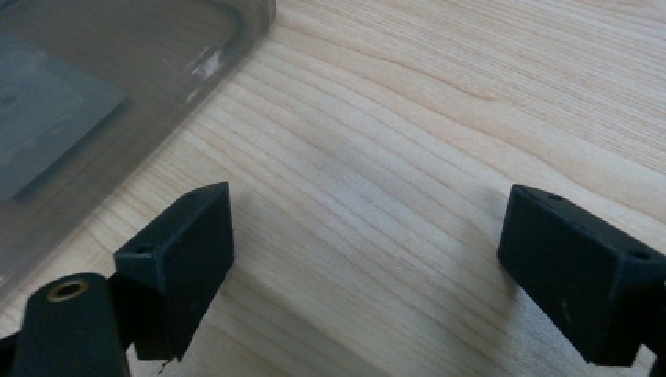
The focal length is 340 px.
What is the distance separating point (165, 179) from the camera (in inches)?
4.46

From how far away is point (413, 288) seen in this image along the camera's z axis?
9.7cm

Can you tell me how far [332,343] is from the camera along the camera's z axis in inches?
3.55

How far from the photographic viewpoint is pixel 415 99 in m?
0.13

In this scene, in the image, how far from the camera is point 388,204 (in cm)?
10.9

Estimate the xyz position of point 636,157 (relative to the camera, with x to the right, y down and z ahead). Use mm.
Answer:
(105, -10, 117)

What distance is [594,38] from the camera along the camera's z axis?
0.14m

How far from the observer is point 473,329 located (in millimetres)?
92

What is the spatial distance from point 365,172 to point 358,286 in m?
0.04

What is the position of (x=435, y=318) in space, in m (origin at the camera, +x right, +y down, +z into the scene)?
(0.028, 0.036, 0.093)

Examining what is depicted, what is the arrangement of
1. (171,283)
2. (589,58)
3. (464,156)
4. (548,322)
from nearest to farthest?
(171,283) < (548,322) < (464,156) < (589,58)

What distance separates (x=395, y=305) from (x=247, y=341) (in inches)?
1.61

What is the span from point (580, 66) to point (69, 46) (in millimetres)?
211

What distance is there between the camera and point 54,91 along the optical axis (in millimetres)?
131

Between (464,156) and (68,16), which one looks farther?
(68,16)

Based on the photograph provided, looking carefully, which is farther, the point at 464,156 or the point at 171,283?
the point at 464,156

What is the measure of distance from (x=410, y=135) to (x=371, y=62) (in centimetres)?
3.9

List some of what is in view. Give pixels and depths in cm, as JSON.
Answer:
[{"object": "bin", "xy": [118, 71], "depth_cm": 13.6}]
